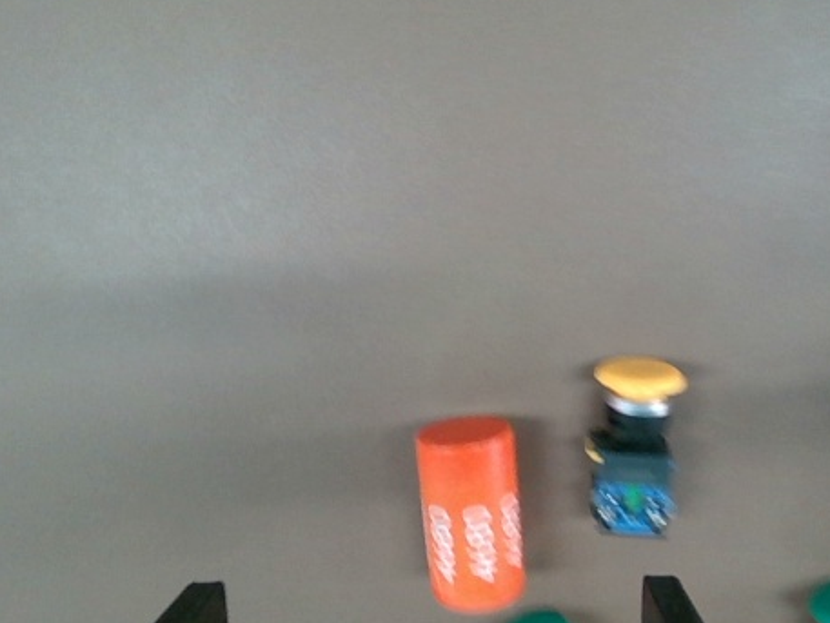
[INFO] object width the orange printed cylinder at (469, 513) (cm): 4.6
[INFO] the orange printed cylinder at (469, 513) measured length (cm): 9.1
[INFO] the orange printed cylinder at (469, 513) depth estimate (cm): 31.9
